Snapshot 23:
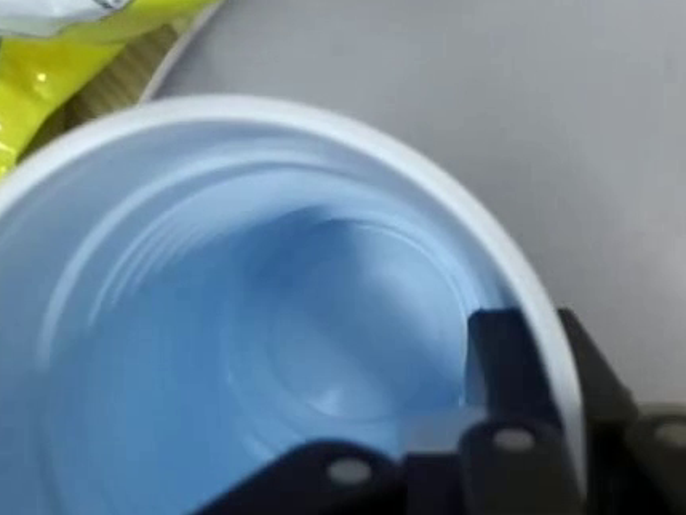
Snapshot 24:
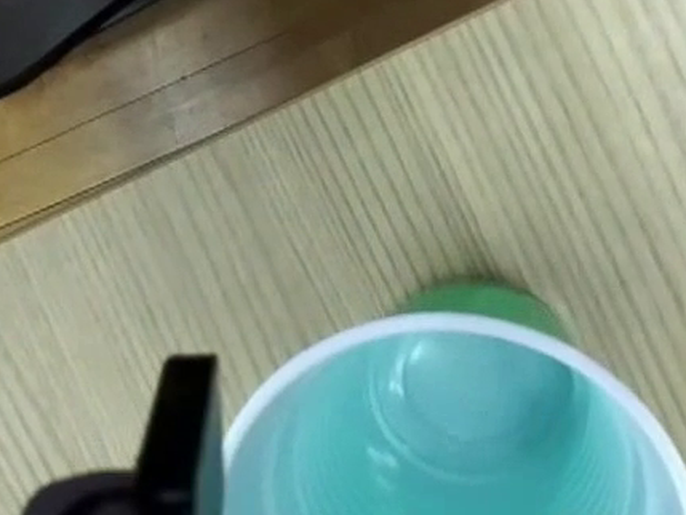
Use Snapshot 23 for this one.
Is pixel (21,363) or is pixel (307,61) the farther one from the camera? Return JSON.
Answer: {"estimate": "pixel (307,61)"}
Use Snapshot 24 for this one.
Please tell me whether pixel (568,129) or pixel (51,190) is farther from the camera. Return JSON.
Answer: {"estimate": "pixel (51,190)"}
